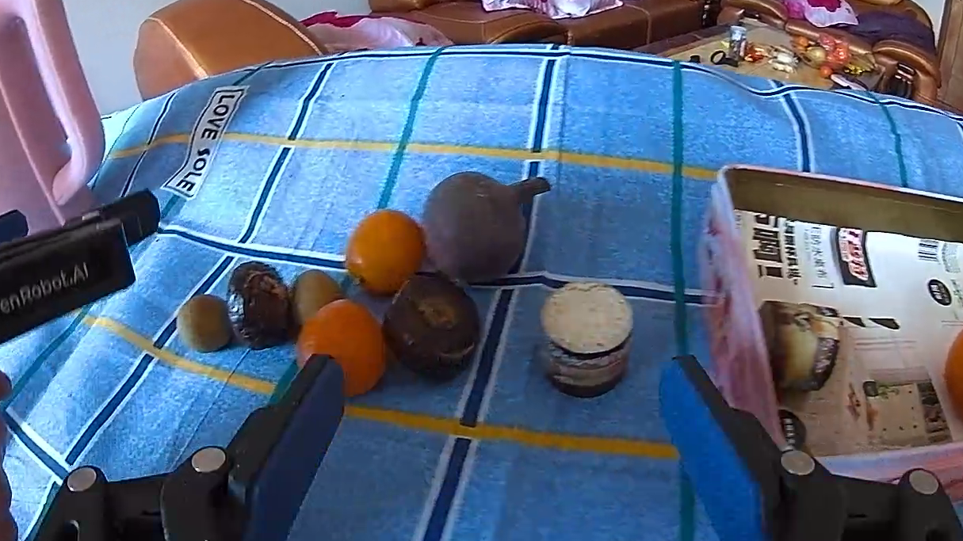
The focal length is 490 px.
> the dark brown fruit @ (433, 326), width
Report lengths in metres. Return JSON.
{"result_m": 0.036}
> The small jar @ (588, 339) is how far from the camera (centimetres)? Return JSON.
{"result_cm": 15.8}
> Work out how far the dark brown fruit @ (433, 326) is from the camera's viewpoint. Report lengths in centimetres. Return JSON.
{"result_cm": 17.5}
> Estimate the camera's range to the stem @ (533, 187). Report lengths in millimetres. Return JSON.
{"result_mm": 208}
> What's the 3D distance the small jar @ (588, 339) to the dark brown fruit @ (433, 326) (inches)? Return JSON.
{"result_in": 2.2}
